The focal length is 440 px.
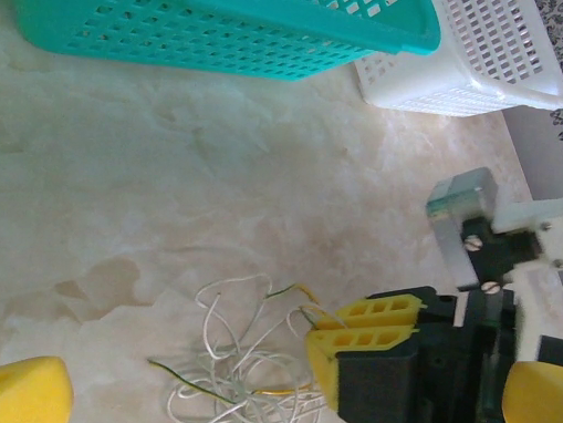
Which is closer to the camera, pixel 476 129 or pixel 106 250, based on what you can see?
pixel 106 250

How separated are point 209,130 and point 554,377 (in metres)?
0.235

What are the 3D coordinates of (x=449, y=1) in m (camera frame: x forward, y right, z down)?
(0.528, 0.204, -0.254)

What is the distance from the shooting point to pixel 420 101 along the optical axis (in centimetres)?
38.0

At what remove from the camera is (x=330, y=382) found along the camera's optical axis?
206 millimetres

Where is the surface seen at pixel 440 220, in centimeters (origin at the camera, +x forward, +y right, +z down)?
(16.0, 5.9, 0.4)

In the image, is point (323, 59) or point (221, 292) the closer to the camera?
point (221, 292)

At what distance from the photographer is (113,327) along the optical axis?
204 mm

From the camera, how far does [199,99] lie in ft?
0.918

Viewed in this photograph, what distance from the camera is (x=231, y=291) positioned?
251 mm

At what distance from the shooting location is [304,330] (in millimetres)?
275

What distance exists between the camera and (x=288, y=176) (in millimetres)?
309

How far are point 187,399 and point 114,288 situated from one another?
66 millimetres

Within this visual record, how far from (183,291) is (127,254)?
1.38 inches

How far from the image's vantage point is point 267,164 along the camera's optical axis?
29.9cm

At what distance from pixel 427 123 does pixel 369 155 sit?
0.412 feet

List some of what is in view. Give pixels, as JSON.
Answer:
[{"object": "cables", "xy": [237, 379]}]

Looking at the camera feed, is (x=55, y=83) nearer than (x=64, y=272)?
No
